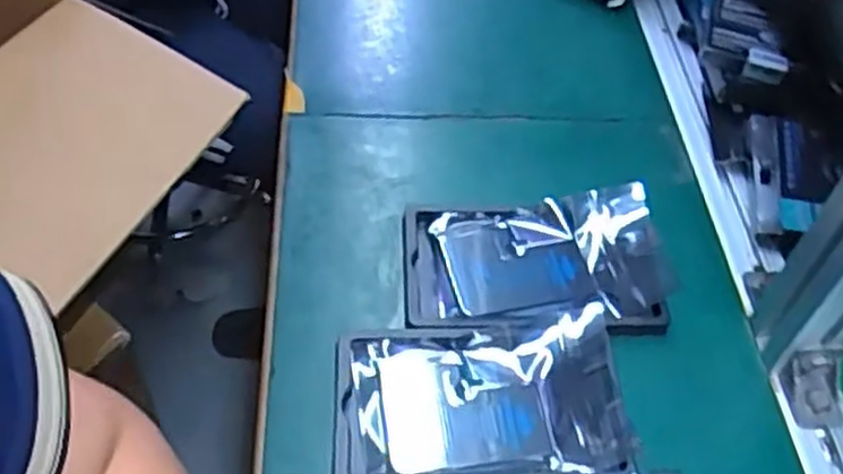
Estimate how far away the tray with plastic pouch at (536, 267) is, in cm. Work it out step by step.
Edges: (403, 260), (665, 262)
Physical size ≈ 16.6 cm
Size in the image = sqrt((665 - 403)^2 + (262 - 260)^2) = 262 px
Focal length ≈ 820 px
Distance = focal length * physical size / size in the image = 820 * 16.6 / 262 = 52.0 cm
